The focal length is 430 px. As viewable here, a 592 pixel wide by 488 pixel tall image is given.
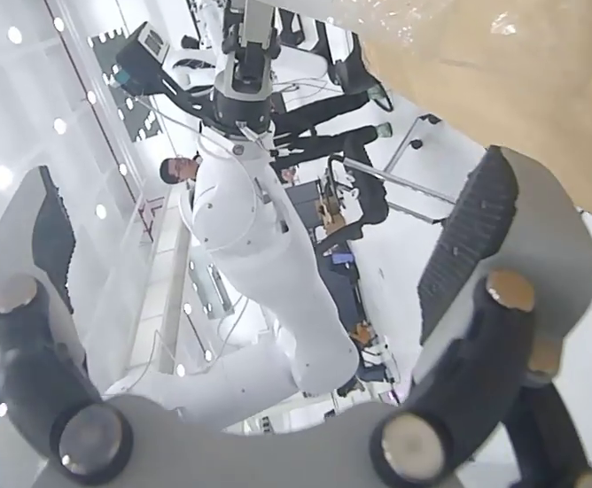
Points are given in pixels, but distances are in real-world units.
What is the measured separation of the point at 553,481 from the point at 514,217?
43 millimetres

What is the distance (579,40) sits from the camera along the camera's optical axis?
99mm

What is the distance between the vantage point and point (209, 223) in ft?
1.424

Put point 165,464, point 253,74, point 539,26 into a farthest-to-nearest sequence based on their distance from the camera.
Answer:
point 253,74 → point 539,26 → point 165,464

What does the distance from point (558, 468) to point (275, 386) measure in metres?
0.575

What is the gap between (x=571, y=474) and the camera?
0.251 feet

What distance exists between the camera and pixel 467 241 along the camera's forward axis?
9.0 cm

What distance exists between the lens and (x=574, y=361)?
1756 millimetres

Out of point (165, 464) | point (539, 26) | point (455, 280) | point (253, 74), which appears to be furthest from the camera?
point (253, 74)

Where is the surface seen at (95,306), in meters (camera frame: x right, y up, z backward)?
(-2.697, -0.847, -5.751)

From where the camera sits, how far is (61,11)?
574.9cm

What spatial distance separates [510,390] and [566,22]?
0.291ft

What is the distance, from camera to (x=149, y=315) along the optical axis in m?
6.238

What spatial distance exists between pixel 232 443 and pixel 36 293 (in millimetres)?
45

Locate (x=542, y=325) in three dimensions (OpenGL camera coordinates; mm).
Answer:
(45, -15, -83)

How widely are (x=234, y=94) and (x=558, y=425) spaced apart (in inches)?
13.32

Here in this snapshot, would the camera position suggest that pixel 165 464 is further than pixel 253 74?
No

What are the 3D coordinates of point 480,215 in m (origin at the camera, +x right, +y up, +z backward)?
(0.038, 0.006, -0.090)

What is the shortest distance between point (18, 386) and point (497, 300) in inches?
3.13

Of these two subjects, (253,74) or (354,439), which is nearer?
(354,439)

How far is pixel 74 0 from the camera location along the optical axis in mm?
5807

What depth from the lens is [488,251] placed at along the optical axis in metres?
0.084

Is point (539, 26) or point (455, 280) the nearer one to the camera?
point (455, 280)
